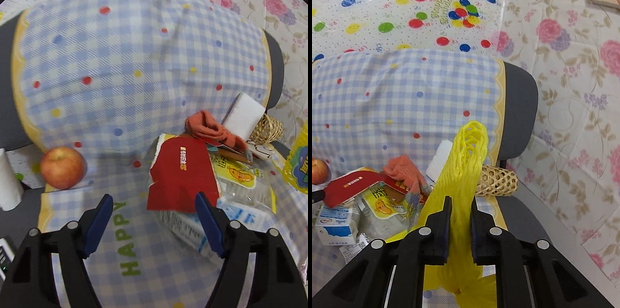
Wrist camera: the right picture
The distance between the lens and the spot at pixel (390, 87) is 12.0 inches.
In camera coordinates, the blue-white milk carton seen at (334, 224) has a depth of 5.9 inches.
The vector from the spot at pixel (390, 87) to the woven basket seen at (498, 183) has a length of 13.4 inches.
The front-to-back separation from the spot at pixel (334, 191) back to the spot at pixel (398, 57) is 3.7 inches.
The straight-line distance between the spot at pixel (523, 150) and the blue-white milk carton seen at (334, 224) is 18.3 inches.
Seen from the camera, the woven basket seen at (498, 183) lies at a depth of 14.3 inches.
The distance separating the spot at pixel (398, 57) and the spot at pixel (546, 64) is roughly 17.6 inches.
